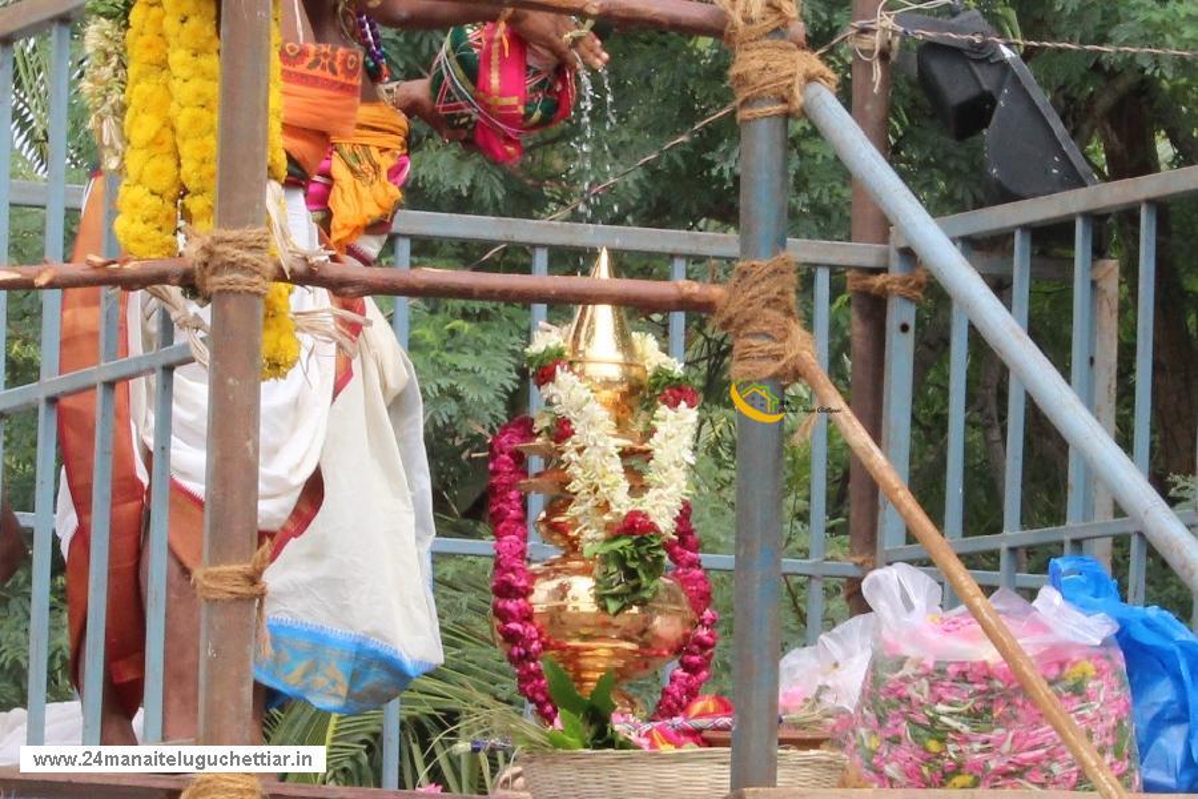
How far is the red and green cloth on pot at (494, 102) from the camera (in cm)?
883.2
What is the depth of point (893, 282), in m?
10.629
